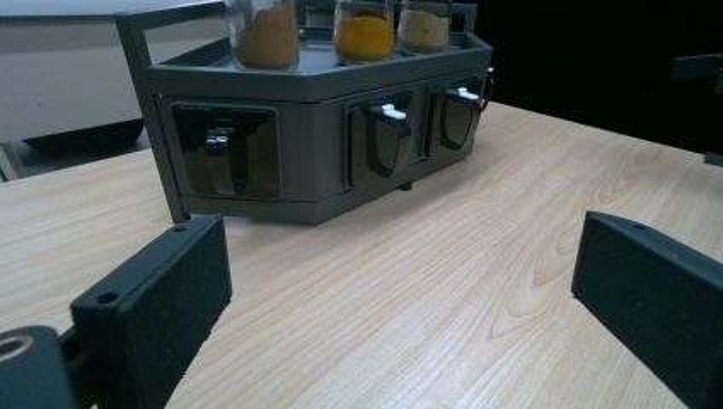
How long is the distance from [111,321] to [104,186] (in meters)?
0.494

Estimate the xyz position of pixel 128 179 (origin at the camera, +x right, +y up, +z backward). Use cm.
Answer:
(-30.2, 3.3, -47.7)

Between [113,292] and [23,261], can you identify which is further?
[23,261]

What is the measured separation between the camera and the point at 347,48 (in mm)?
396

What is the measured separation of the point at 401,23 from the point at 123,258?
0.405 m

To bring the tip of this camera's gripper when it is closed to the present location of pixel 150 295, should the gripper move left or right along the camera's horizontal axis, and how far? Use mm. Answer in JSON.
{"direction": "left", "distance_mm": 46}

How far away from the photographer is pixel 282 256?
351mm

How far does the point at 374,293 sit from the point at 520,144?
447mm

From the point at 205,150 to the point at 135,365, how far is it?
320mm

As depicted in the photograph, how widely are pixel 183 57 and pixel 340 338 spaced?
1.038 ft

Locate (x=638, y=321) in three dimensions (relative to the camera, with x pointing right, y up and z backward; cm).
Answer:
(5.9, -2.5, -7.8)

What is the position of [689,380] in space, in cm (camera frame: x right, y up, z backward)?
(6.0, -3.2, -6.8)

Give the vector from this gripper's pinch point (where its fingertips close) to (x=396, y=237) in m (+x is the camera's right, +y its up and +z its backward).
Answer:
(0.026, -0.026, -0.271)

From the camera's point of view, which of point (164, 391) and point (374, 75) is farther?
point (374, 75)

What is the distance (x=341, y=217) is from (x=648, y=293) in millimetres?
351

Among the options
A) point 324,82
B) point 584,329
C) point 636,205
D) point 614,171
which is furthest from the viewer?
point 614,171

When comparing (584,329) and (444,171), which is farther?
(444,171)

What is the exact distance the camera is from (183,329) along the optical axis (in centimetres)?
7.5

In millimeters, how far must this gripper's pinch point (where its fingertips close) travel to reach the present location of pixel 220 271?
50

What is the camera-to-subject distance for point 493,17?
1023 millimetres

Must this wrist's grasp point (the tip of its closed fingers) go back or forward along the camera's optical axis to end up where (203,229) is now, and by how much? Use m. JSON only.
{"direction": "back", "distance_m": 0.031}

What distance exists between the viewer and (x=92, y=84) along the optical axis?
1406mm

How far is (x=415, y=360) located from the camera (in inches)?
10.11

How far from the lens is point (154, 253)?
7.4 cm

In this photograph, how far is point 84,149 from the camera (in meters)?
1.740

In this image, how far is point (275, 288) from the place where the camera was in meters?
0.313

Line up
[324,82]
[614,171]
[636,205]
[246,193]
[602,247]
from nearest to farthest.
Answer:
[602,247] → [324,82] → [246,193] → [636,205] → [614,171]
